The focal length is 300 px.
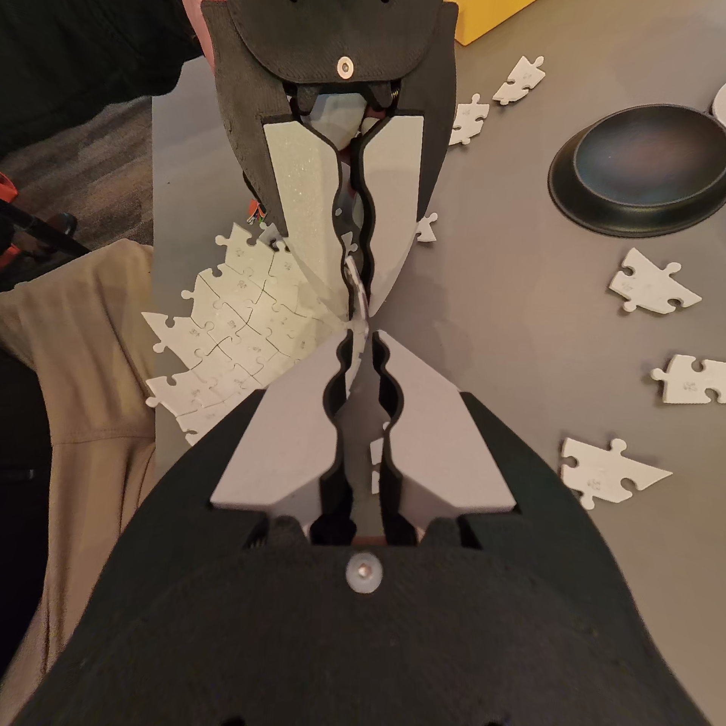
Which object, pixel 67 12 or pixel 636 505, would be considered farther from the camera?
pixel 67 12

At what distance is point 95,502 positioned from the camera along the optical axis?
0.248 metres

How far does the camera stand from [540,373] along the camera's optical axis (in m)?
0.165

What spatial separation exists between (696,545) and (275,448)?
0.590 feet

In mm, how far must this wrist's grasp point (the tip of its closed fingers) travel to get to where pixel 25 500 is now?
279

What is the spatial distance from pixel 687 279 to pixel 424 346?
139mm

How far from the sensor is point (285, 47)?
0.103m

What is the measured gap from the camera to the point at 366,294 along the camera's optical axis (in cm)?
15.8

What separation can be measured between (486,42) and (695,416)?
0.307 meters

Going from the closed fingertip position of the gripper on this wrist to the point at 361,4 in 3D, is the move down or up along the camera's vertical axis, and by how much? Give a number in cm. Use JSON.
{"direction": "up", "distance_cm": 10.5}

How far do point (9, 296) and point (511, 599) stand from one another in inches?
19.49

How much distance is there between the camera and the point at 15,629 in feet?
0.689

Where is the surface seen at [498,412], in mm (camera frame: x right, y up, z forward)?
(74, -27, 165)

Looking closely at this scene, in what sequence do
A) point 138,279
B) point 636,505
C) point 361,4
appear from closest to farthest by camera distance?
point 361,4 < point 636,505 < point 138,279

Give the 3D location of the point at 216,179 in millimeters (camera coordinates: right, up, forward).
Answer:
(-139, 175, 290)

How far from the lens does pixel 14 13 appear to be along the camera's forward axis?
0.156 m

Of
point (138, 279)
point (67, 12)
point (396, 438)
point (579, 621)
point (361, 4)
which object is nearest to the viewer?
point (579, 621)

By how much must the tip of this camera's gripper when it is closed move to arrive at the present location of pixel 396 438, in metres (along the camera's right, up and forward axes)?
(0.008, -0.035, -0.073)

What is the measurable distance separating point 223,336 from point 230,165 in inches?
7.66

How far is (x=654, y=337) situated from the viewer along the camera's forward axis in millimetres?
155

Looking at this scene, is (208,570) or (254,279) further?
(254,279)

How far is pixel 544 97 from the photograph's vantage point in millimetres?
216

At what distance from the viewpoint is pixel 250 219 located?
10.16 inches

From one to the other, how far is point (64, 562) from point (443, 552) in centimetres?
31.6

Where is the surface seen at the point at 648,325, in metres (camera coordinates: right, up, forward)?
(0.148, 0.019, 0.158)

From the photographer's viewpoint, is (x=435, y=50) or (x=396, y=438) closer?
(x=396, y=438)

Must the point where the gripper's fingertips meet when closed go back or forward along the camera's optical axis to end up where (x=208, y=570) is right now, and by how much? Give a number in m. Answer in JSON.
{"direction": "back", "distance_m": 0.103}
